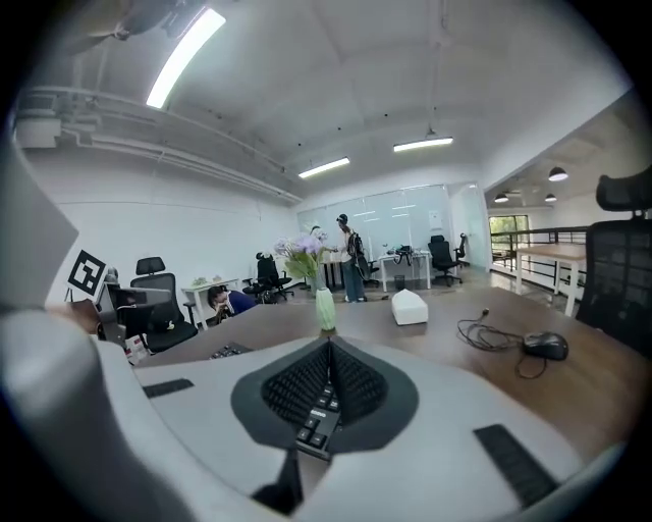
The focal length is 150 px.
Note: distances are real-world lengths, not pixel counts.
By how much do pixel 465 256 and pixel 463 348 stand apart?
17.766 feet

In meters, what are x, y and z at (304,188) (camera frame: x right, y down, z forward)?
(-0.802, -2.295, 4.516)

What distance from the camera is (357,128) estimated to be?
2.673 m

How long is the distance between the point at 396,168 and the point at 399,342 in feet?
14.153

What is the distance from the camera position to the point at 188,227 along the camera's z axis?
81.55 inches

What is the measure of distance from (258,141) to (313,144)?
4.158ft

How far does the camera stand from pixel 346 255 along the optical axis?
2.612 meters

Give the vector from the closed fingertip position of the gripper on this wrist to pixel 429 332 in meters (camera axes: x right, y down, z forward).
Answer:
(0.259, 0.128, 0.222)

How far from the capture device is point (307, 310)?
2.127 ft

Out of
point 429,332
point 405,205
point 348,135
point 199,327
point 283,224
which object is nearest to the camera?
point 429,332

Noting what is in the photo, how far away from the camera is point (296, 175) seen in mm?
4135

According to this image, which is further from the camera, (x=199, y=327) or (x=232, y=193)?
(x=232, y=193)

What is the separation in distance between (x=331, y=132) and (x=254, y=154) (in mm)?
1822

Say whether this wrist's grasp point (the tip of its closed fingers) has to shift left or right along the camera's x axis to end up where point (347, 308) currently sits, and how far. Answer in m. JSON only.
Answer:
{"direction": "right", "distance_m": 0.080}

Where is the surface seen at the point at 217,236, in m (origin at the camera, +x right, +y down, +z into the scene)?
(-2.183, -0.492, 2.587)

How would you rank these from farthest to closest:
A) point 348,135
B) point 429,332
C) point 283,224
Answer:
point 283,224 → point 348,135 → point 429,332

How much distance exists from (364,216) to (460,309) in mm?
3760

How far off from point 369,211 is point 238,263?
334.9 cm

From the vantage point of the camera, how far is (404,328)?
14.93 inches

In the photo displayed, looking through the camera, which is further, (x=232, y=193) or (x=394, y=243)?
(x=394, y=243)

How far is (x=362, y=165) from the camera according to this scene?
3.750 meters

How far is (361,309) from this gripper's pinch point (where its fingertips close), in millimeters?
500

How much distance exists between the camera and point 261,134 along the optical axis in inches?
100.85

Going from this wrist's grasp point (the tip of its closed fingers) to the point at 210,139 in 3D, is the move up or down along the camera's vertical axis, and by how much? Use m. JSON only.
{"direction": "up", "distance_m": 2.391}

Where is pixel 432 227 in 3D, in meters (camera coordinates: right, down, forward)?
(2.461, -0.801, 3.246)

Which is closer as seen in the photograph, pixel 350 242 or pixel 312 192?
pixel 350 242

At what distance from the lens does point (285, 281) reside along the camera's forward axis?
3.529 m
